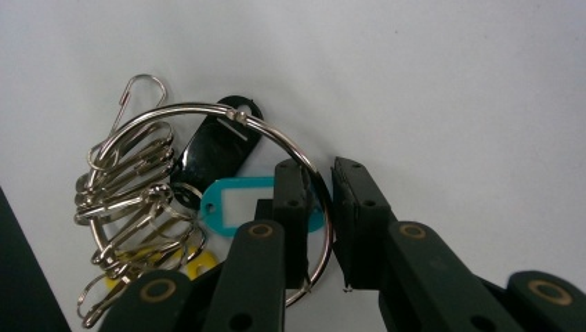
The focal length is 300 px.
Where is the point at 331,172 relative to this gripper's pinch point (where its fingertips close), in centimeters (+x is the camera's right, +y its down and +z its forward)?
(0.6, -0.4, 0.0)

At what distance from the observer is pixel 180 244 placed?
117 millimetres

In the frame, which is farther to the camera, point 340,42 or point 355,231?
point 340,42

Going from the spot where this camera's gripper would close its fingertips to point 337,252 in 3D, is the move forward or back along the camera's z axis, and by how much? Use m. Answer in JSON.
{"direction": "back", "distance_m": 0.026}

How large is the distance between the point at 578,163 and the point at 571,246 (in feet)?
0.096

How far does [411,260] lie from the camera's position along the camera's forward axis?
0.057 meters

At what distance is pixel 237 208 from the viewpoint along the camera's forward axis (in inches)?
4.42

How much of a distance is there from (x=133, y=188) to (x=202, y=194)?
0.98 inches

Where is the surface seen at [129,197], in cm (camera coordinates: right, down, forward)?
(-5.9, 1.1, 10.8)

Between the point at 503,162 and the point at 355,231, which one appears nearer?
the point at 355,231

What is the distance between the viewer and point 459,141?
4.19 inches

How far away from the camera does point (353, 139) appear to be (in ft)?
0.363

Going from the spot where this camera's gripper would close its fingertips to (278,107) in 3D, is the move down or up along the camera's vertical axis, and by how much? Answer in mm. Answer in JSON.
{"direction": "up", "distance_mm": 28}

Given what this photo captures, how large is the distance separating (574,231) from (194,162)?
0.138 metres

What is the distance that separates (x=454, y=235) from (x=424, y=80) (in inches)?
2.25

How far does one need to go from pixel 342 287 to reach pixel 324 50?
90mm

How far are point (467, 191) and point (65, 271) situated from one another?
16.9 cm

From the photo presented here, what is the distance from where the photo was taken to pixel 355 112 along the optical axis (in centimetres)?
11.0

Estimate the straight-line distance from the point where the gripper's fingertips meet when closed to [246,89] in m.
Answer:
0.044

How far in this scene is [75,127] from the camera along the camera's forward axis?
4.87 inches

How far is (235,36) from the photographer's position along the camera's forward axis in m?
0.112

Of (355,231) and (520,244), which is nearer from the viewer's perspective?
(355,231)

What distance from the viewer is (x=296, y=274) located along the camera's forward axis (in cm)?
7.2

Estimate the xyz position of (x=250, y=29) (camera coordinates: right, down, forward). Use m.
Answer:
(-0.015, -0.050, 0.111)

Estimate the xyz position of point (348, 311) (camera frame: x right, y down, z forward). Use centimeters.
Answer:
(2.2, 5.7, 11.7)
